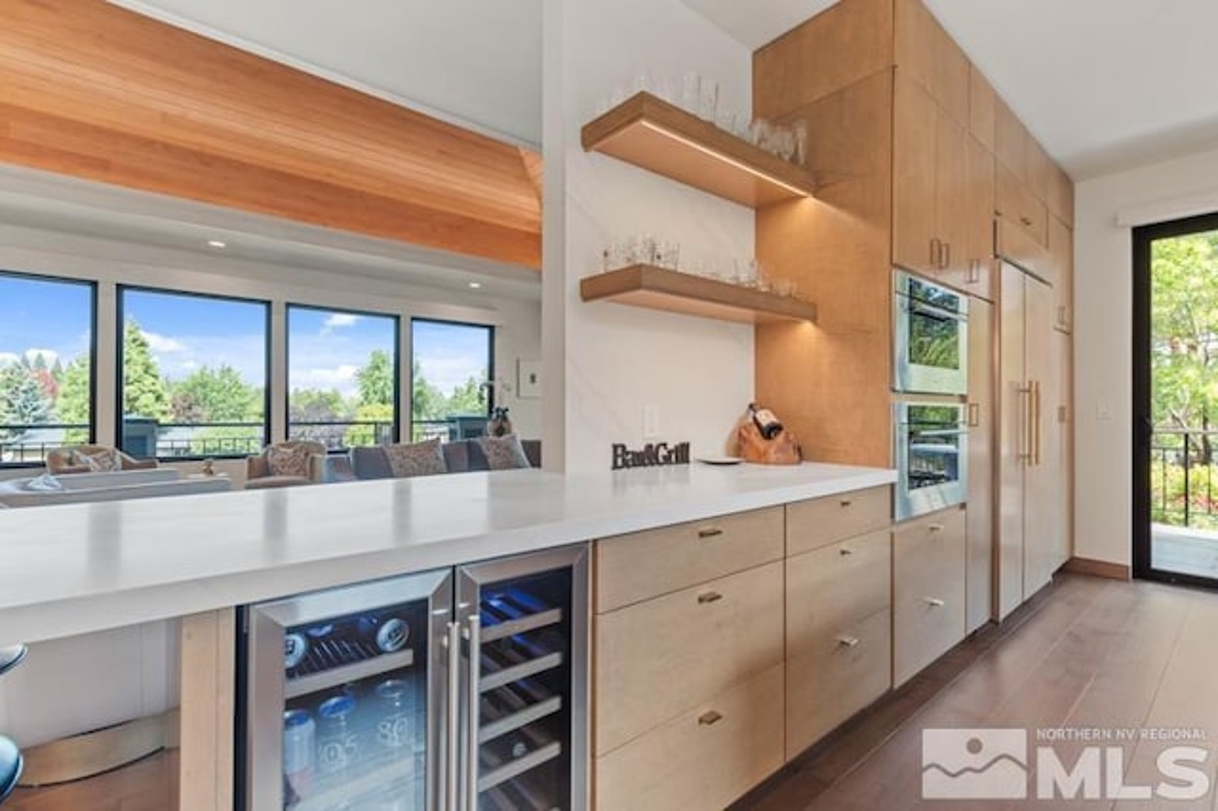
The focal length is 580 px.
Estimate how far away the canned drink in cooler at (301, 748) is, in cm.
97.4
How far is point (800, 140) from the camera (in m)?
2.391
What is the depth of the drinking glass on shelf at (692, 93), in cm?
206.8
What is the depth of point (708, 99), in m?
2.115
